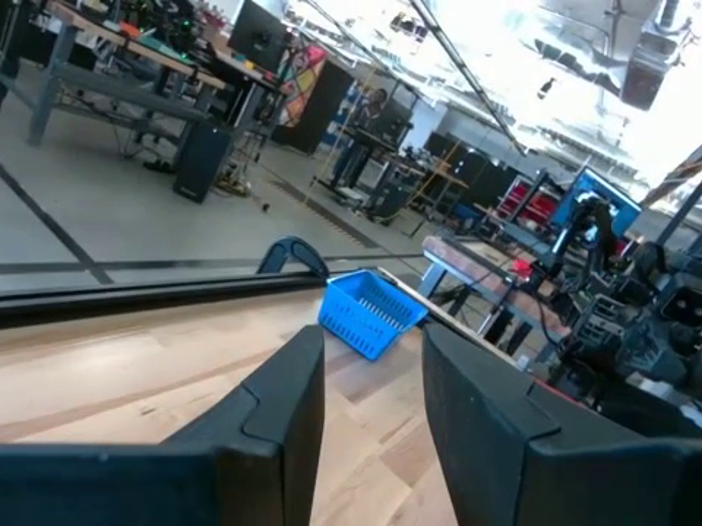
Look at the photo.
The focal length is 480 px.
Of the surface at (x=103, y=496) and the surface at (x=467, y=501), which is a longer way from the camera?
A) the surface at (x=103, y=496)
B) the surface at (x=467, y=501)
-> B
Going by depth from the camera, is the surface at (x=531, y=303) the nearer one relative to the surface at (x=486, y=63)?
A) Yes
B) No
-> A
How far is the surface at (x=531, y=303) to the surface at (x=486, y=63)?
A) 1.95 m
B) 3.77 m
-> B
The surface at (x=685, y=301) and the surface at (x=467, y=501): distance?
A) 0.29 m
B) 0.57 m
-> B
